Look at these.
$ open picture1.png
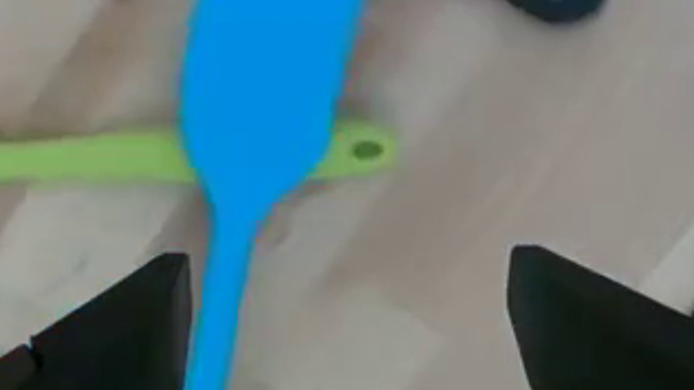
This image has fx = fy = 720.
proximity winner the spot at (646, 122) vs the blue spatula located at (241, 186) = blue spatula located at (241, 186)
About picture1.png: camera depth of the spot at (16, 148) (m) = 0.176
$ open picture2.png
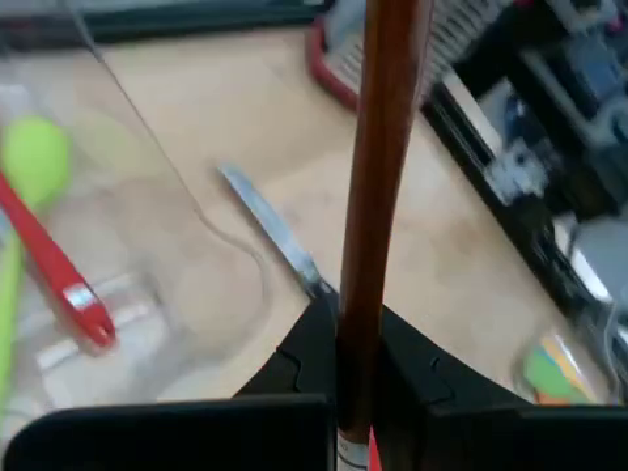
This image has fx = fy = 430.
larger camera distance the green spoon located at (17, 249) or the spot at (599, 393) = spot at (599, 393)
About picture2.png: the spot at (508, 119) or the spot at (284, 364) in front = spot at (284, 364)
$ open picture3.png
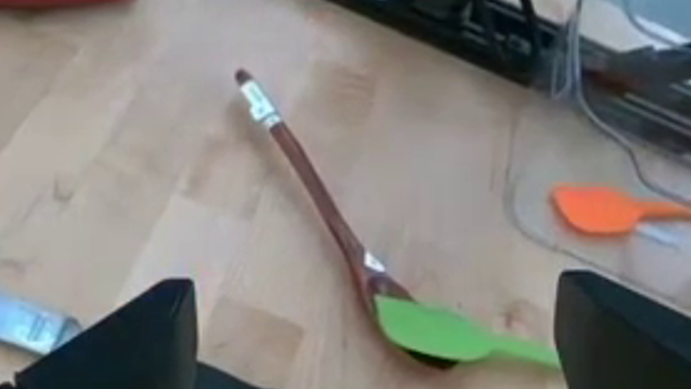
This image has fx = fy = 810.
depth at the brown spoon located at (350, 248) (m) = 0.461
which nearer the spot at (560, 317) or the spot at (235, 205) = spot at (560, 317)
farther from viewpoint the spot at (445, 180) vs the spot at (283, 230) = spot at (445, 180)
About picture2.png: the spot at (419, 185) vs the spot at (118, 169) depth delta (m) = 0.212
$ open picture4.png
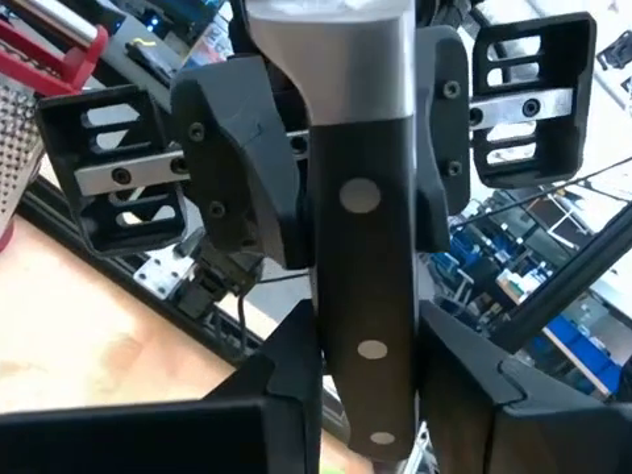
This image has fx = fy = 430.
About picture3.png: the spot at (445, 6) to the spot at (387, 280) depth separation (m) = 0.159
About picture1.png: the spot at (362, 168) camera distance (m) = 0.195
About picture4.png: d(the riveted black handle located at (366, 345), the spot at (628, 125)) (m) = 4.447
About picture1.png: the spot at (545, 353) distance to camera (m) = 0.098
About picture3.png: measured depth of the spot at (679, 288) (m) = 0.547
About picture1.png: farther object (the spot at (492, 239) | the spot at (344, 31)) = spot at (492, 239)
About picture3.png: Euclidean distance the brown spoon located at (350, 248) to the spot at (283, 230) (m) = 0.039
